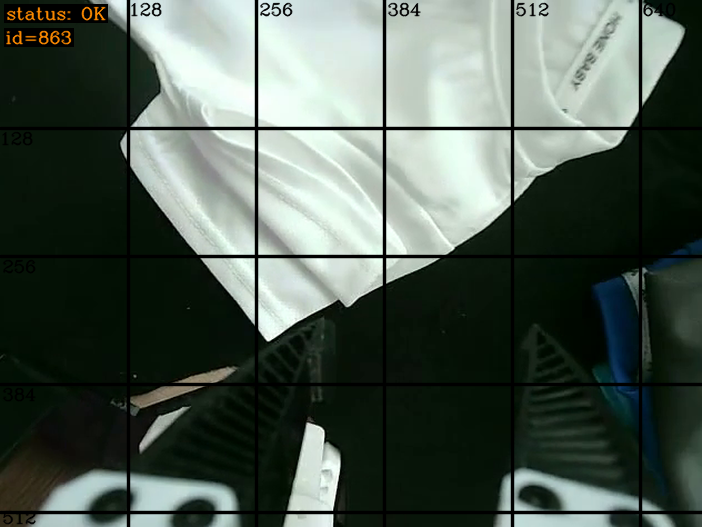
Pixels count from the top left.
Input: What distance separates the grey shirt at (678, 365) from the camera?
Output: 21.0 cm
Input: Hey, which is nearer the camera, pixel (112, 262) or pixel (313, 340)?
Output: pixel (313, 340)
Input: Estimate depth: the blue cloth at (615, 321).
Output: 23.4 cm
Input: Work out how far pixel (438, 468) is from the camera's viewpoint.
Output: 27.9 cm
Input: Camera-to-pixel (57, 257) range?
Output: 24.1 cm
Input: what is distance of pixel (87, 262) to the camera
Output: 24.2 cm
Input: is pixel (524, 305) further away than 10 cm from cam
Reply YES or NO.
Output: YES
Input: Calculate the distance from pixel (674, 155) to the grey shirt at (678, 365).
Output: 9.2 cm
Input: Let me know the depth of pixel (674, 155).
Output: 22.8 cm
